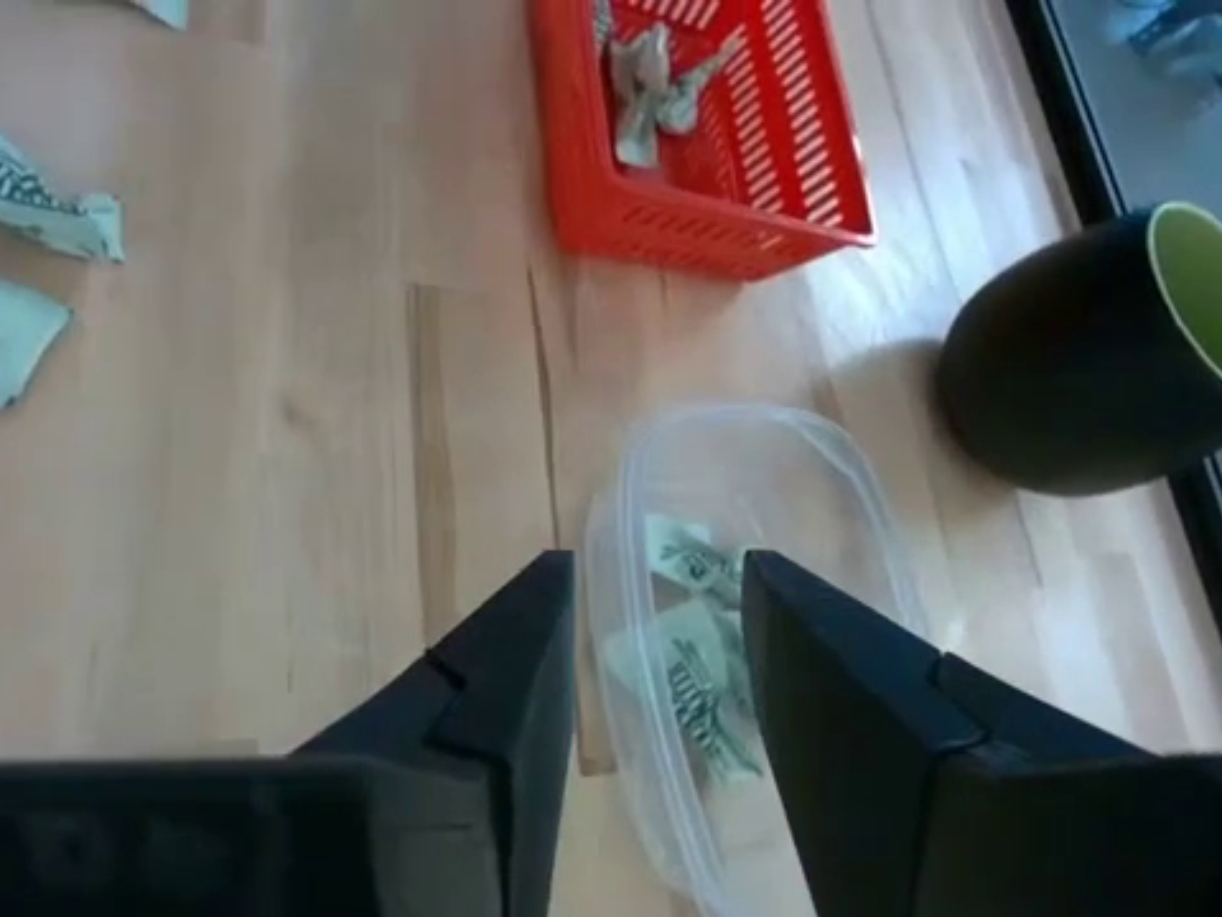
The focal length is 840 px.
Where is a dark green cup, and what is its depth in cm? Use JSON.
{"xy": [1121, 365], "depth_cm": 28.8}
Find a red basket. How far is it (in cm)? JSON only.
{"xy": [765, 220], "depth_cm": 27.3}
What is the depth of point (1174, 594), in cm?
40.4
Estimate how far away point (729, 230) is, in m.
0.281
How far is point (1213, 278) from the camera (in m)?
0.323
